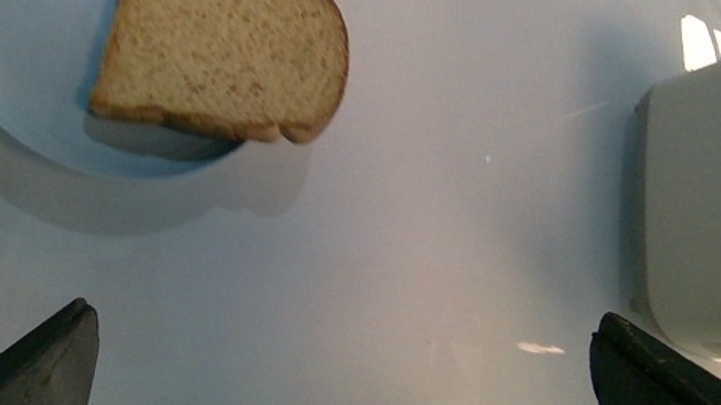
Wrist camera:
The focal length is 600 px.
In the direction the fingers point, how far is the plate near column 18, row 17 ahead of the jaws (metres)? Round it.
Around 0.26 m forward.
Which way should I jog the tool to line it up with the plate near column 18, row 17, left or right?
Left!
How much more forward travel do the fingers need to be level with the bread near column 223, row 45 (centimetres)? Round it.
27 cm.
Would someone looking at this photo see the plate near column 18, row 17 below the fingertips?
No.
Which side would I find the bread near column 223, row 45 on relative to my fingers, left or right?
The bread near column 223, row 45? left.
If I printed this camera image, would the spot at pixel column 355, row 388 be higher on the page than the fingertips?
No.
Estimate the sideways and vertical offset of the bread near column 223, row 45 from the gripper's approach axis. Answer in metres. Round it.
You'd move 0.04 m left and 0.03 m down.
